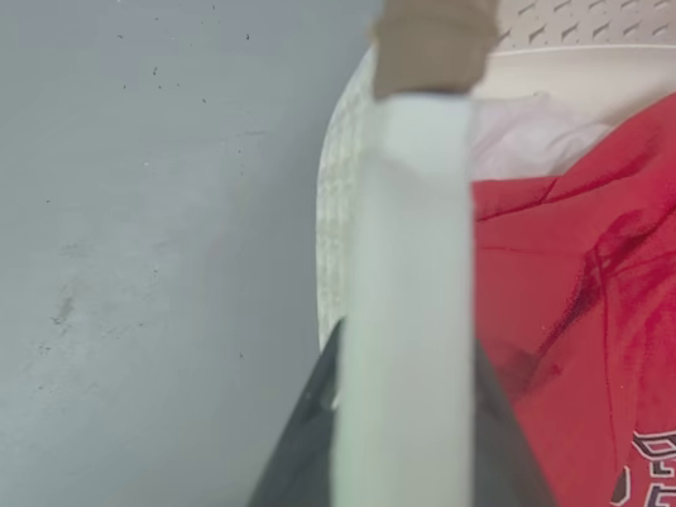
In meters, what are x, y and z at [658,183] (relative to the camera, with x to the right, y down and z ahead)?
(0.112, -0.025, 0.205)

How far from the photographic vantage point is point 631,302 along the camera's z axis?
0.631ft

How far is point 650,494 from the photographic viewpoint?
0.651ft

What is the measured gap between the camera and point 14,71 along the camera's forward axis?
42.6cm

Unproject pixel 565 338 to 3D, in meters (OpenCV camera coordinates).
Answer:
(0.077, 0.028, 0.200)

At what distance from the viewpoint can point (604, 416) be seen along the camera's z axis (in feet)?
0.628

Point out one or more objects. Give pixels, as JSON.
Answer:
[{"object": "white handle", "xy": [402, 233]}]

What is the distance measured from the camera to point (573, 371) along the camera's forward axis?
193 mm

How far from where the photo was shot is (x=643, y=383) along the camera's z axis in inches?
7.78

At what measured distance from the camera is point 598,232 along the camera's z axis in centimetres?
20.5

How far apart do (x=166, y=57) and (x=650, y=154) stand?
31.2 cm

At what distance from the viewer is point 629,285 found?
0.195 m

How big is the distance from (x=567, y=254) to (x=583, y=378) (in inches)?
1.67
